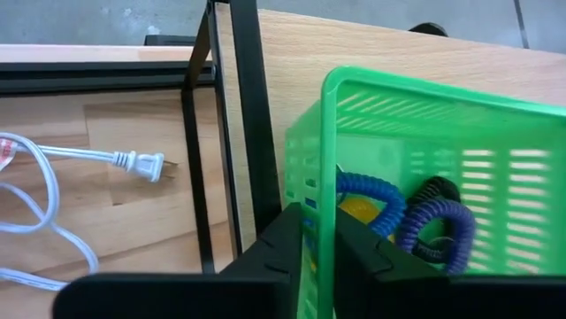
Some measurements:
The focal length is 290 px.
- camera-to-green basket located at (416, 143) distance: 17.7 cm
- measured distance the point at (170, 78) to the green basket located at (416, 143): 21.3 cm
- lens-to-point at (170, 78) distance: 26.0 cm
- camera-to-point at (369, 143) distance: 16.5 cm
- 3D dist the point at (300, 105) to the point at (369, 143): 4.6 cm
